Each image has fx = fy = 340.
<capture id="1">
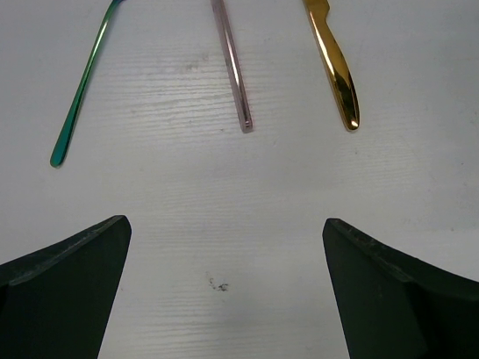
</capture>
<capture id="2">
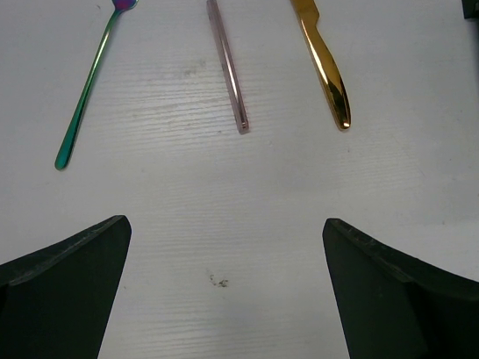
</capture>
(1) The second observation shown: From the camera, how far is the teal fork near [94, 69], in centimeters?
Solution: I'd say 30.2cm.
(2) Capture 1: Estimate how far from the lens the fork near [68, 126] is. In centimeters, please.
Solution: Roughly 28.7cm.
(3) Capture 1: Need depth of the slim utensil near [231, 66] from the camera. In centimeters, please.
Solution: It's 28.4cm away.
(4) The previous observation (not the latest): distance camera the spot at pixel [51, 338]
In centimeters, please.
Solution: Estimated at 8.9cm.
